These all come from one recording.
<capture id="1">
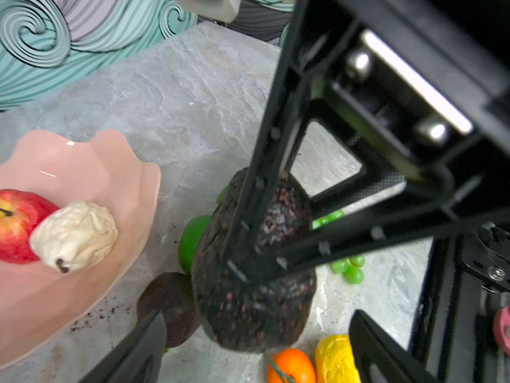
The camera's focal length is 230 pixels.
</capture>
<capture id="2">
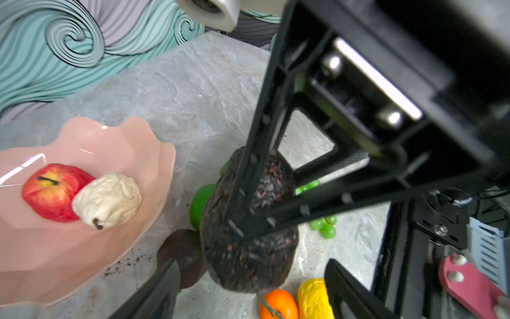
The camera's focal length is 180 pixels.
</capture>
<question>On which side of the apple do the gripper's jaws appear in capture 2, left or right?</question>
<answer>Right</answer>
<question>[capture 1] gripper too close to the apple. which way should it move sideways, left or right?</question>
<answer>Right</answer>
